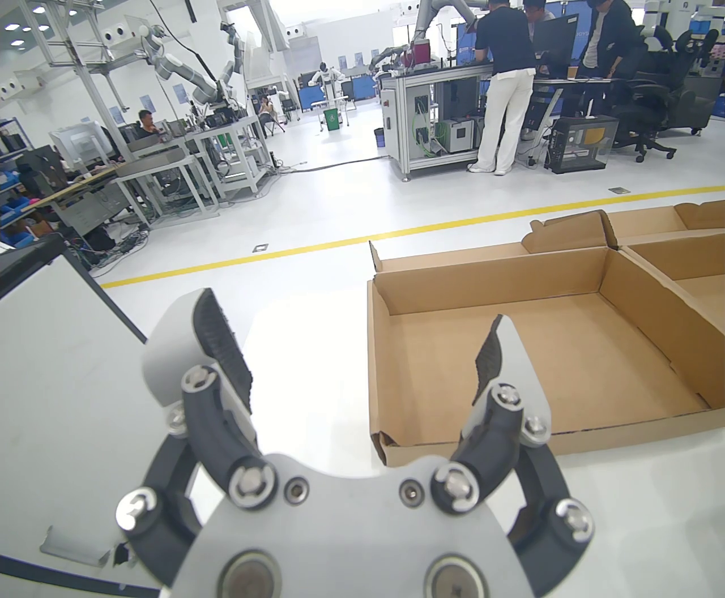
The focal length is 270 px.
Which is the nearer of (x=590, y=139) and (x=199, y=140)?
(x=590, y=139)

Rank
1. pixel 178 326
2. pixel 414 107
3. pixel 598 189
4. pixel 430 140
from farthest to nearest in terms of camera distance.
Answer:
pixel 430 140
pixel 414 107
pixel 598 189
pixel 178 326

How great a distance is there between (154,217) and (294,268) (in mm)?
2920

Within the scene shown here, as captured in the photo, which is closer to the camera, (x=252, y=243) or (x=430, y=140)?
(x=252, y=243)

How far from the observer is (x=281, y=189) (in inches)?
135.50

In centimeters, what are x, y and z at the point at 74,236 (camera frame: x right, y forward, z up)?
(-296.1, 267.5, 69.7)

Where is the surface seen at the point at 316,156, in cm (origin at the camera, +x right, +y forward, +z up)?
(-60.1, 430.7, 235.4)

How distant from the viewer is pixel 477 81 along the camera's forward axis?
2.648m

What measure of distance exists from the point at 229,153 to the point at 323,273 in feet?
9.151

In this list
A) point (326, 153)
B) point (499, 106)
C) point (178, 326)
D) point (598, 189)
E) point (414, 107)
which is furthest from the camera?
point (326, 153)

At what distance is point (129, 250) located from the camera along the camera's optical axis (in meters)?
2.903

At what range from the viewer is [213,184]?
349.3 cm

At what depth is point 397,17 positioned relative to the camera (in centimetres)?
415.1

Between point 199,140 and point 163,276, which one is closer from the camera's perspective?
point 163,276

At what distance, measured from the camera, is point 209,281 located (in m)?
2.053

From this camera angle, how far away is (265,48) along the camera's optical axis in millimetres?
4308

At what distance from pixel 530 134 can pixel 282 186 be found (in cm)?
291.1

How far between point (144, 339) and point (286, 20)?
21.874ft

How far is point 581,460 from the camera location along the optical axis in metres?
0.221

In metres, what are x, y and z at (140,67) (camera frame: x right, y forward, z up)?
(-2.929, 3.369, 3.230)

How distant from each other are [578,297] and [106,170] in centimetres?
429.3

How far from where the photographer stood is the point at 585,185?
2190 millimetres

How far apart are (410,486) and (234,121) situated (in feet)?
13.725
